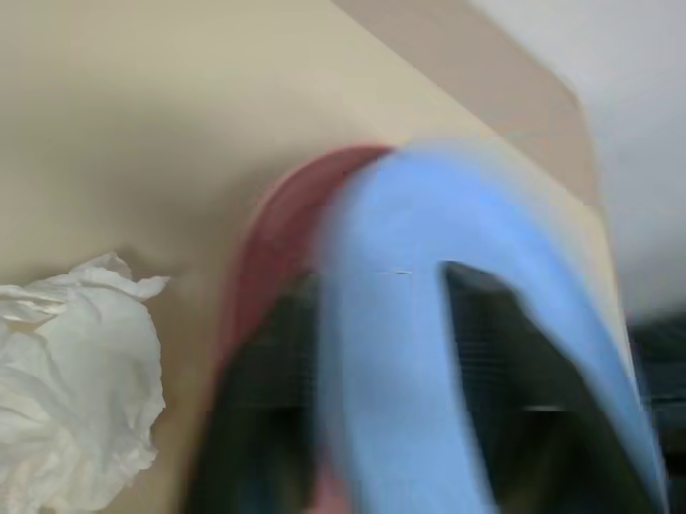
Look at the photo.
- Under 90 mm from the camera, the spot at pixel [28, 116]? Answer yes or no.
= no
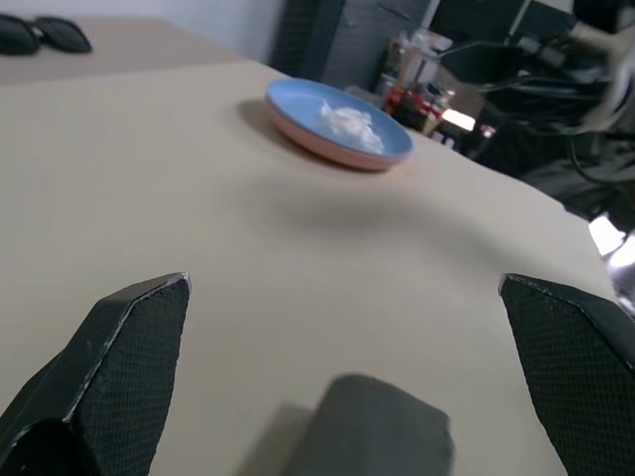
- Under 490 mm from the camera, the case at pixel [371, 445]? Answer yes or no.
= yes
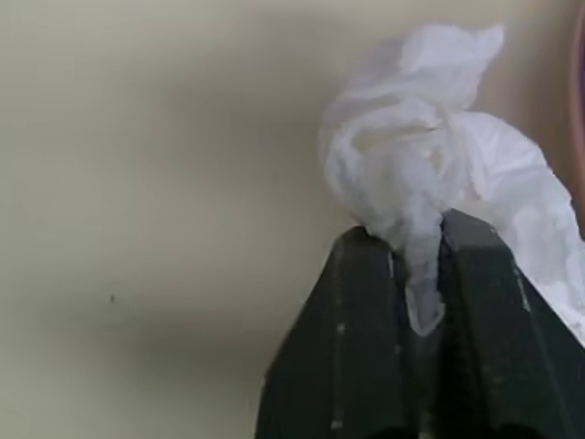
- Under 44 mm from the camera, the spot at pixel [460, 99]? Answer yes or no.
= no
